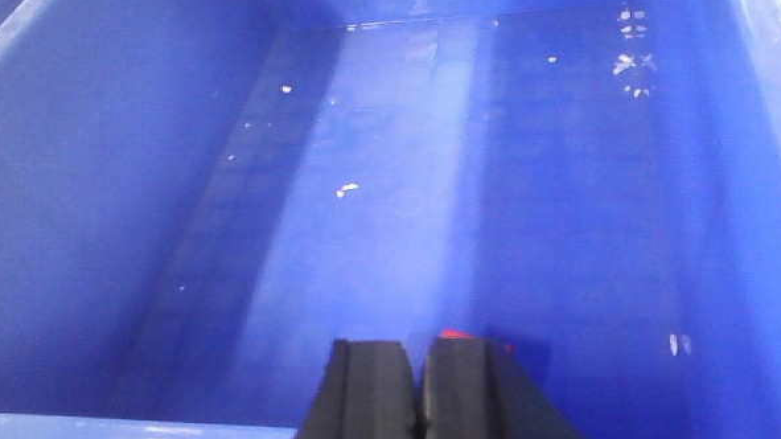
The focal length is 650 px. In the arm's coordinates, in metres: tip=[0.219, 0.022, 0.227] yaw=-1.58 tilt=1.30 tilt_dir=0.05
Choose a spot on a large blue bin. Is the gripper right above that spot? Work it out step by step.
Large blue bin: pixel (291, 132)
Going straight down, the gripper lands at: (416, 371)
Error right in the picture ≈ -0.124 m
Error up in the picture ≈ 0.362 m
Picture right, in the arm's axes = (cos(yaw), sin(yaw)) = (cos(-1.58), sin(-1.58)) = (-0.009, -1.000)
Picture up, in the arm's axes = (-sin(yaw), cos(yaw)) = (1.000, -0.009)
Move = error right · picture right + error up · picture up = -0.124 · (-0.009, -1.000) + 0.362 · (1.000, -0.009) = (0.363, 0.121) m
Goal = tip + move = (0.219, 0.022) + (0.363, 0.121) = (0.582, 0.143) m
Length of the move = √(0.363² + 0.121²) = 0.383 m
Lined up (within 0.02 m)? 0.383 ≥ 0.02, so no
